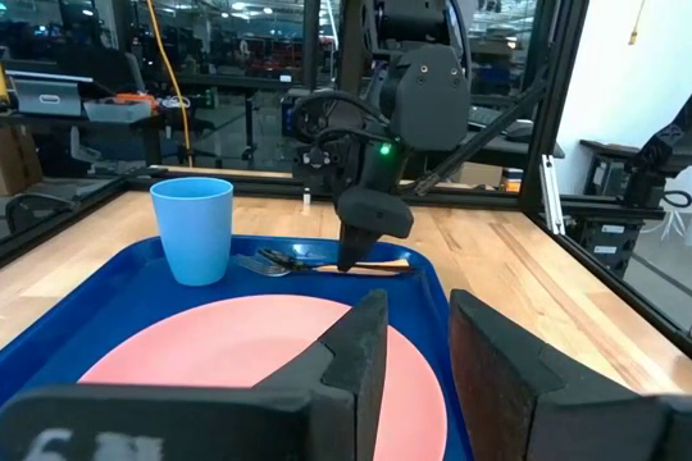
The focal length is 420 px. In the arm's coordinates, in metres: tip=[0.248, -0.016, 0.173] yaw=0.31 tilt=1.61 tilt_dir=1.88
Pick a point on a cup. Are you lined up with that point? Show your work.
Cup: pixel (178, 215)
Where the gripper would land if it went straight down: below the picture
Gap right in the picture ≈ -0.200 m
Gap up in the picture ≈ 0.295 m
Picture right, in the arm's axes = (cos(yaw), sin(yaw)) = (cos(0.31), sin(0.31)) = (0.952, 0.305)
Picture up, in the arm's axes = (-sin(yaw), cos(yaw)) = (-0.305, 0.952)
Move = gap right × picture right + gap up × picture up = -0.200 × (0.952, 0.305) + 0.295 × (-0.305, 0.952) = (-0.280, 0.220) m
New position = tip + move = (0.248, -0.016) + (-0.280, 0.220) = (-0.032, 0.204) m
Length of the move = √((-0.280)² + 0.220²) = 0.356 m
Lined up (within 0.02 m)? 0.356 ≥ 0.02, so no
